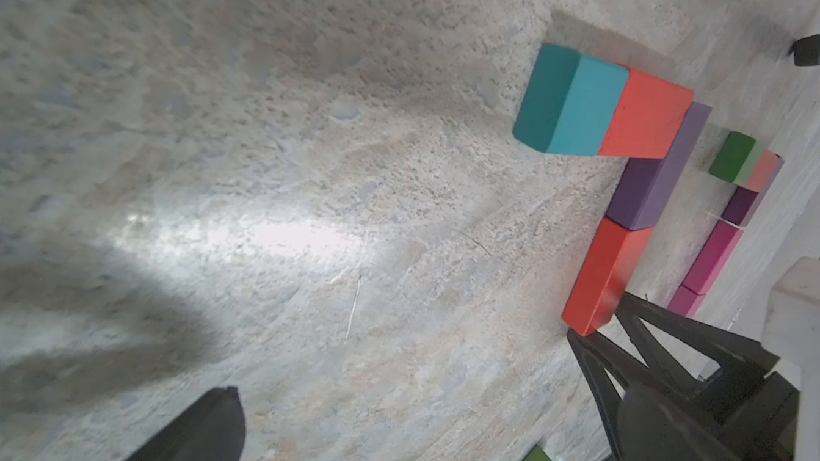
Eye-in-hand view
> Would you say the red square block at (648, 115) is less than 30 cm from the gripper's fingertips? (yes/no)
yes
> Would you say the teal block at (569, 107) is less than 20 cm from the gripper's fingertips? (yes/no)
yes
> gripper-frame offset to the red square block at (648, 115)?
right: 8.0 cm / up: 3.7 cm / forward: 8.3 cm
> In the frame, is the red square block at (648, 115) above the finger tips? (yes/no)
yes
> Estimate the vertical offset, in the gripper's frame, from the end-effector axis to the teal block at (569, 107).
up: 4.9 cm
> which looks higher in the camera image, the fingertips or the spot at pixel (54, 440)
the fingertips
